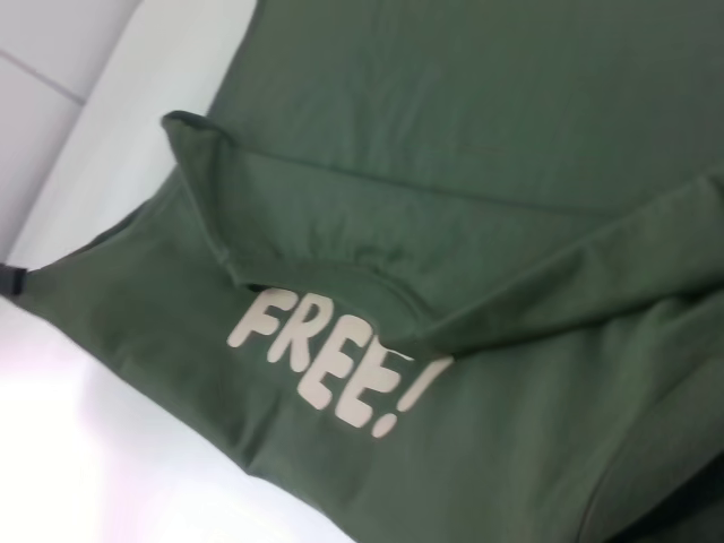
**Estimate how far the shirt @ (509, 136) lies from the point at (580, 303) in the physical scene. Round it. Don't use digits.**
eleven centimetres

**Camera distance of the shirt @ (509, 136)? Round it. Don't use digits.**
thirty-six centimetres

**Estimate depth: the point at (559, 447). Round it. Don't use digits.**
twenty-seven centimetres

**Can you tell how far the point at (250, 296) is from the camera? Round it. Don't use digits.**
forty-five centimetres

